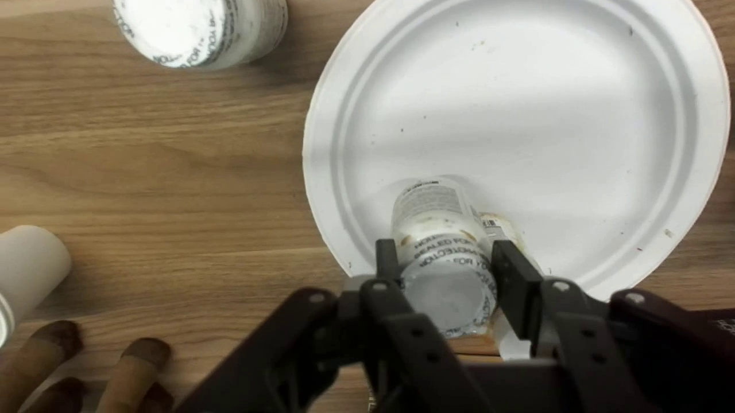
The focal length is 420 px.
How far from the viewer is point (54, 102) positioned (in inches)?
9.73

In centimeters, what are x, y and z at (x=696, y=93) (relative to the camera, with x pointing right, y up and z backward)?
(15.7, 5.6, -20.2)

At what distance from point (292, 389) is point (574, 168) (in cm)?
20.8

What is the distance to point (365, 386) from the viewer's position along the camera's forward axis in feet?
1.07

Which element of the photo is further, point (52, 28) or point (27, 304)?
point (27, 304)

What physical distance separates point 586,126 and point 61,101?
300mm

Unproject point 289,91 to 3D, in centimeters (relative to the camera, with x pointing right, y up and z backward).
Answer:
(-4.5, 6.6, -23.6)

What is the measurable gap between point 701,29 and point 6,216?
412 millimetres

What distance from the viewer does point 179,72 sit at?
235mm

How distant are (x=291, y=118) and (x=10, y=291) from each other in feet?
0.61

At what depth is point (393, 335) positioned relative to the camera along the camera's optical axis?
95 mm

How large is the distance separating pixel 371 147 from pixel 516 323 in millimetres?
135

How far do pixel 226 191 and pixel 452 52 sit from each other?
15.7 centimetres

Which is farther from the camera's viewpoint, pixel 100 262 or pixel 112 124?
pixel 100 262

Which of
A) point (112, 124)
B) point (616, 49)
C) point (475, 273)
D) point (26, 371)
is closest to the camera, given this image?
point (475, 273)

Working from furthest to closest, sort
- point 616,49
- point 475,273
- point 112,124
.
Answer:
point 112,124
point 616,49
point 475,273

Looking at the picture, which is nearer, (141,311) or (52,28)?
(52,28)

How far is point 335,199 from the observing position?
0.782 feet

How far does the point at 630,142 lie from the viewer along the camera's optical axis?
0.760ft

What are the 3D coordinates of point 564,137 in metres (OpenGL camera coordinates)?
(0.109, 0.040, -0.235)

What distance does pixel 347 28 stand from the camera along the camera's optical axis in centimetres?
22.1

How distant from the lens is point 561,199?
0.821 feet

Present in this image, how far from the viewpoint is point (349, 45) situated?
8.10 inches
